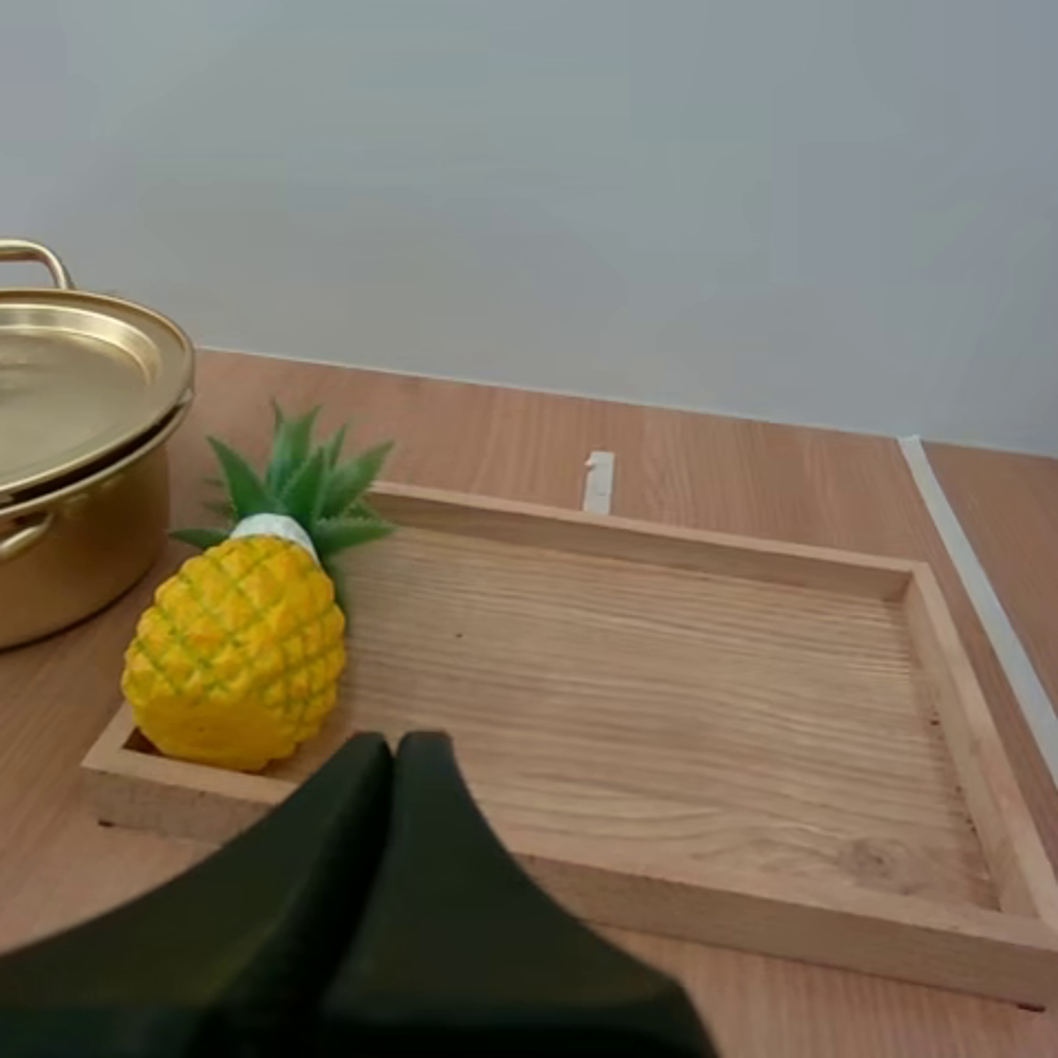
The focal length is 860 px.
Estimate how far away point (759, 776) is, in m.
0.263
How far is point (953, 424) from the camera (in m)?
0.456
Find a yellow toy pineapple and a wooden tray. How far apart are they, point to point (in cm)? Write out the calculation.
Yellow toy pineapple: at (236, 655), depth: about 21.8 cm
Wooden tray: at (726, 739), depth: about 27.4 cm
Offset across the image: about 14.4 cm
Depth offset = 27.4 - 21.8 = 5.6 cm
Straight-line distance = sqrt(offset across the image^2 + depth offset^2) = sqrt(14.4^2 + 5.6^2) = 15.5 cm
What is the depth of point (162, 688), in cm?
21.9
